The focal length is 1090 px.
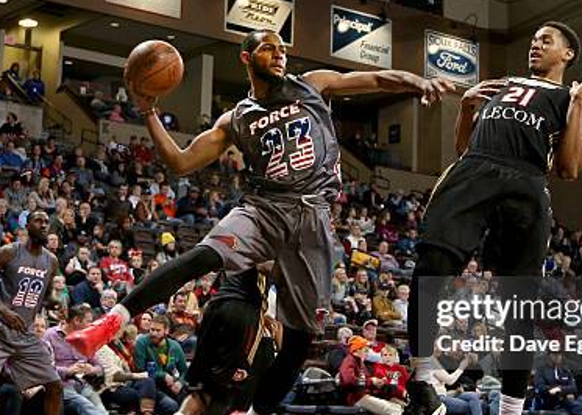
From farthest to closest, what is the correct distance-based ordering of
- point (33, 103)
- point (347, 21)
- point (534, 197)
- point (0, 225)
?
point (347, 21), point (33, 103), point (0, 225), point (534, 197)

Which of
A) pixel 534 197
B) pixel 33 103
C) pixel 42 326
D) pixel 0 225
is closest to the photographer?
pixel 534 197

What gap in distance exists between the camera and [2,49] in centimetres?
2390

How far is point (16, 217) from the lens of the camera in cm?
1404

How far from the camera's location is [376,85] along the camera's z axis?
5399 millimetres

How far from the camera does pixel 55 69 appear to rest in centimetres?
2414

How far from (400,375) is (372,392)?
0.44 m

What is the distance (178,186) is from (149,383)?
8.53 metres

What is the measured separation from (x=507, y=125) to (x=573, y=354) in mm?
9792

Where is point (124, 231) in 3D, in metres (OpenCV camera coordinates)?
(-2.29, 0.33, 15.08)

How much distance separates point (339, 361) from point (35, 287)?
4628 millimetres

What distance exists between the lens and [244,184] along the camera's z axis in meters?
20.5

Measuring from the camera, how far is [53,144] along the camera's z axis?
1782 cm

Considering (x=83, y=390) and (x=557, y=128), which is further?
(x=83, y=390)

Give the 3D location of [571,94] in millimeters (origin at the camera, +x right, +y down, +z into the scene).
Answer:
(1296, -522, 4999)

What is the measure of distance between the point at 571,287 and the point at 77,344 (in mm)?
16663

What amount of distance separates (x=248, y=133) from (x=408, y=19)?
21.4 metres

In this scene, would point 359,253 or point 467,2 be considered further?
point 467,2

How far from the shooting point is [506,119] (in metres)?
5.13

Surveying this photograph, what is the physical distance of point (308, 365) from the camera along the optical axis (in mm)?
12146

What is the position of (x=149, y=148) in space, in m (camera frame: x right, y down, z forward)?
(-2.64, -1.09, 20.49)

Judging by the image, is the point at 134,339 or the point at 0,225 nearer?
the point at 134,339

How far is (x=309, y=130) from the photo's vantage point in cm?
548
